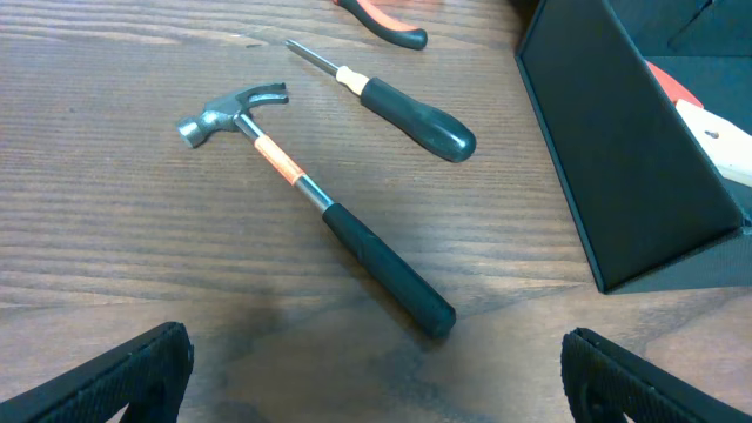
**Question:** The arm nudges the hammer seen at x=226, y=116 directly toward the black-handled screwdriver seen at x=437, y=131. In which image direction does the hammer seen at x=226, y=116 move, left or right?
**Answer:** Right

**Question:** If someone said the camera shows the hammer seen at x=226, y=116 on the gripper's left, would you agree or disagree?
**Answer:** Agree

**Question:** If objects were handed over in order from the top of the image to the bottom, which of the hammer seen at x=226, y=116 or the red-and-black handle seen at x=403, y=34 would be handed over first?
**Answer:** The red-and-black handle

